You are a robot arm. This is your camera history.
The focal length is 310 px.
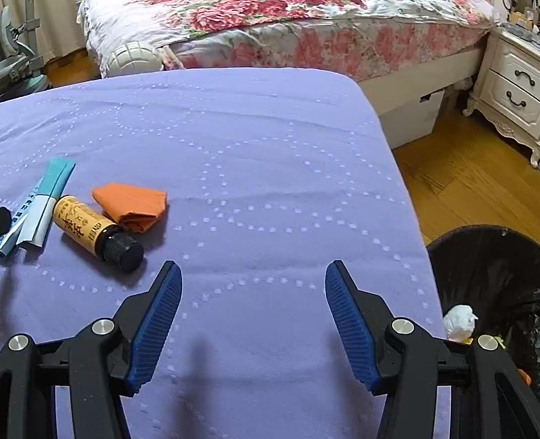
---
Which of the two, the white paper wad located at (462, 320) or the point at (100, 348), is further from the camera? white paper wad located at (462, 320)
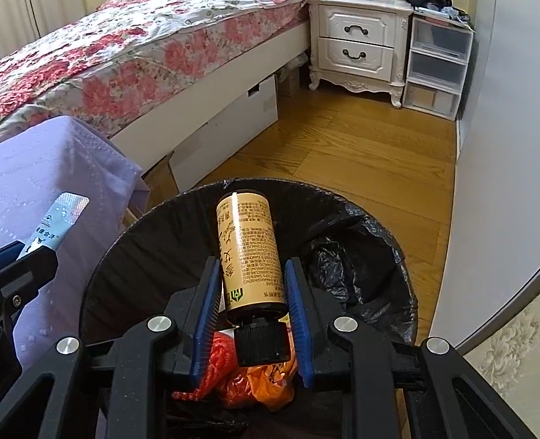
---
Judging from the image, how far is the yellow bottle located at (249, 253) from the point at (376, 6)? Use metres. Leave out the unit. 1.508
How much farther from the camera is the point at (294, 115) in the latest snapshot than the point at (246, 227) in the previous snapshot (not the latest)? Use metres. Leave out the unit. 1.270
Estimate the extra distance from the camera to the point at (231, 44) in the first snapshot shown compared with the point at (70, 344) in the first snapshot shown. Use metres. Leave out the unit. 0.417
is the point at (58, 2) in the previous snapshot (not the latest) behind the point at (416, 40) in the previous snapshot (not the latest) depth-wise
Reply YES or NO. YES
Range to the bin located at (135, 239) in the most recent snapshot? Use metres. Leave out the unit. 0.276
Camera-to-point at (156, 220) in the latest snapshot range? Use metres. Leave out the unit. 0.289
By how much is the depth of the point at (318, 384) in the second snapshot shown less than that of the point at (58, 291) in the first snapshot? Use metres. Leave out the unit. 0.077
